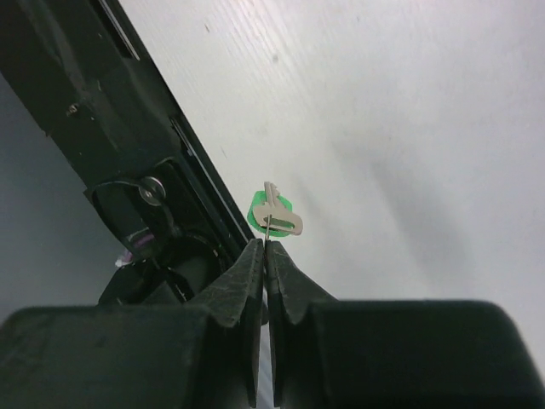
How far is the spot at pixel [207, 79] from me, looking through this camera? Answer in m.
That's 0.267 meters.
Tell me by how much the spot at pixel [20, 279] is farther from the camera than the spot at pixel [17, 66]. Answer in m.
0.154 meters farther.
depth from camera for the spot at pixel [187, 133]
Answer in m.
Around 0.298 meters.
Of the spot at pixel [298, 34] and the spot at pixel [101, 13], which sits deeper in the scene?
I'd go with the spot at pixel [101, 13].
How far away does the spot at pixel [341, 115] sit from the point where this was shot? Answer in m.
0.249 meters from the camera.
